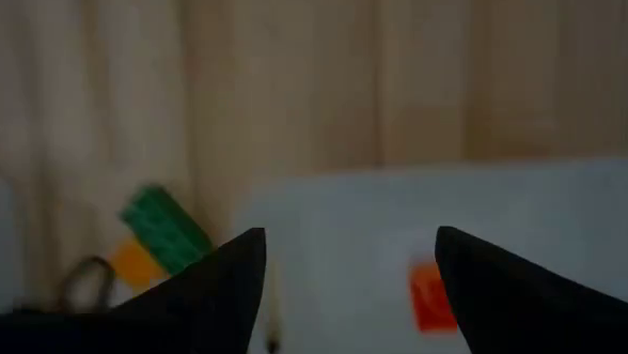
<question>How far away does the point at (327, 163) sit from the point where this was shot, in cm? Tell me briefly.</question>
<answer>From where the picture was taken, the point at (327, 163) is about 22.9 centimeters away.</answer>
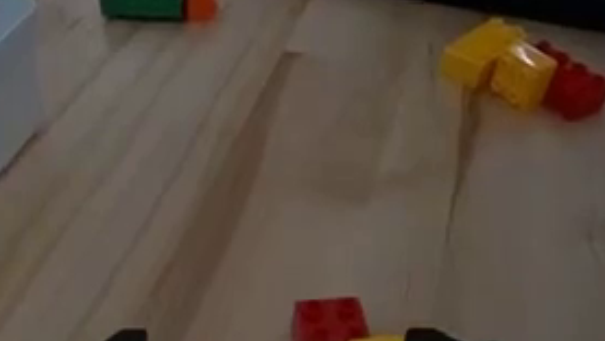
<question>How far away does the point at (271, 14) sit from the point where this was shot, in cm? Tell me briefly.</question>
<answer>From where the picture was taken, the point at (271, 14) is about 59.2 centimeters away.</answer>
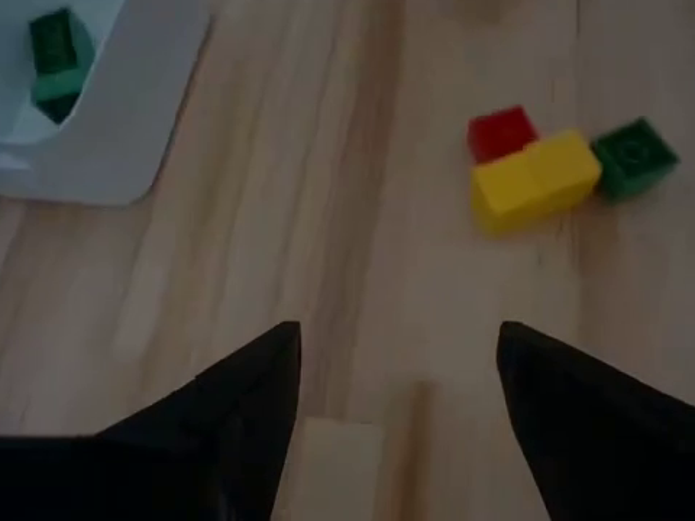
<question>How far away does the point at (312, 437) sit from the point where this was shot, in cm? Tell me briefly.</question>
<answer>From where the picture was taken, the point at (312, 437) is about 23.6 centimeters away.</answer>
